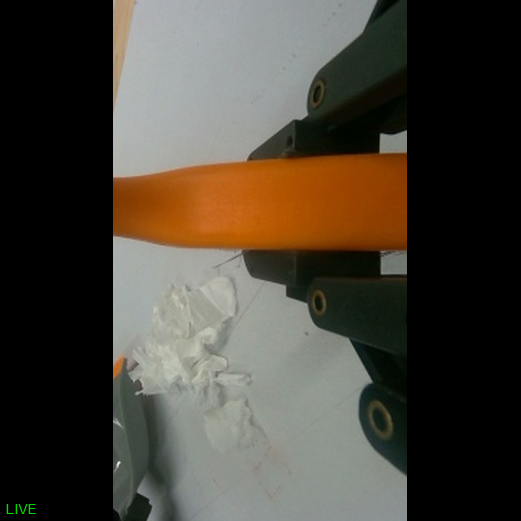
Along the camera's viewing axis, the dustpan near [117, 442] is 459 millimetres out.
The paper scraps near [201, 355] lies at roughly 282 millimetres from the camera.
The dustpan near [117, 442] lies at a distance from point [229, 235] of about 507 millimetres.
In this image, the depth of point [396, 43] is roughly 48 millimetres.
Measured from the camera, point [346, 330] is 63 millimetres away.
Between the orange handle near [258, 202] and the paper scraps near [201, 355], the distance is 235 millimetres.
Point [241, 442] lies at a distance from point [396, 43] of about 285 millimetres.
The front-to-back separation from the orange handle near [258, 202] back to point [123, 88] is 271 millimetres.
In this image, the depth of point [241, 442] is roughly 264 millimetres.
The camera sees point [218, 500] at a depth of 318 millimetres.
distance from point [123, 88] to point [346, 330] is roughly 394 millimetres
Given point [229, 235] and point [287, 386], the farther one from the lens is point [287, 386].
